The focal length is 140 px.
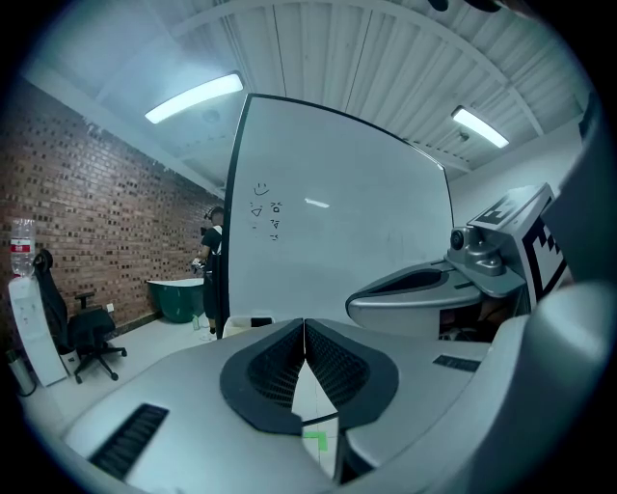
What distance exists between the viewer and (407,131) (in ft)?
5.254

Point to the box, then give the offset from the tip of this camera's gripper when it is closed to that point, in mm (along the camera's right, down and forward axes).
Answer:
(248, 323), offset (-157, 147, 220)

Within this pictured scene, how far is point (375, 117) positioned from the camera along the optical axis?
149.0cm

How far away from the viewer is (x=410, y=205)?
0.543 meters

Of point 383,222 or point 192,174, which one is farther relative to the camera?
point 192,174

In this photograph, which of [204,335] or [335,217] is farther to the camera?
[204,335]

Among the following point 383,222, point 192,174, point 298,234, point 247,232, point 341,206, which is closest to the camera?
point 247,232

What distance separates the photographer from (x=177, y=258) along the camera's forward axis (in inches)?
86.43

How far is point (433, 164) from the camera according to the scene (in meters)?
0.645

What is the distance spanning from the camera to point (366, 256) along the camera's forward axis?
1.521 ft

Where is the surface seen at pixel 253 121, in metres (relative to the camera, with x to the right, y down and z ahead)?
(-0.174, -0.402, 0.371)

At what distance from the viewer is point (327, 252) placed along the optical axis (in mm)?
423

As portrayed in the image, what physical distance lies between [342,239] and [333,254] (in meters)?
0.056

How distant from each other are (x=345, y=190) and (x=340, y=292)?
1.074ft

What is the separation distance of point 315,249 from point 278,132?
390 millimetres

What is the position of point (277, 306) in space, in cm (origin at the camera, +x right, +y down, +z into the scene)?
(-8.1, 16.8, 37.6)

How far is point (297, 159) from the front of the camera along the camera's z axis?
0.407 m

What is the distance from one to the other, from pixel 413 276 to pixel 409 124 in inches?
102.54

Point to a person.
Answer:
[209, 260]
